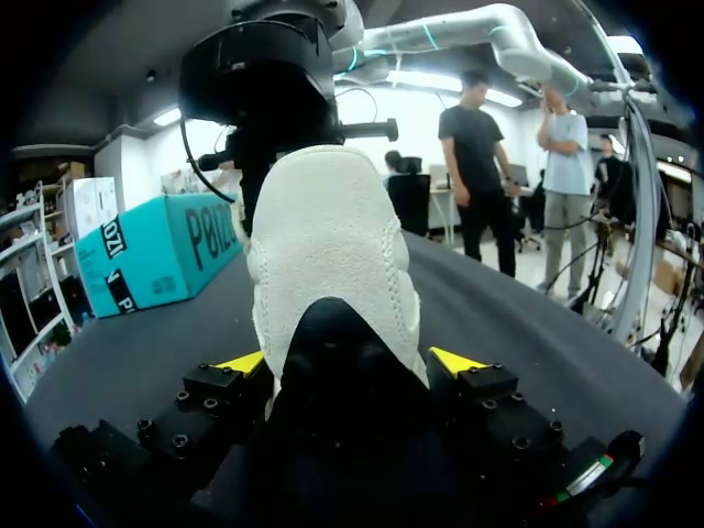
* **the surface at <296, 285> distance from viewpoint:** 0.078 meters.
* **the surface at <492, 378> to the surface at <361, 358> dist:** 0.047 meters.
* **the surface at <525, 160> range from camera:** 3.307 meters.
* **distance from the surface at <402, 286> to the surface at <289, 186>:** 0.056 meters.
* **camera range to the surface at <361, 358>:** 0.069 meters.
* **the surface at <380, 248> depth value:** 0.081 meters.
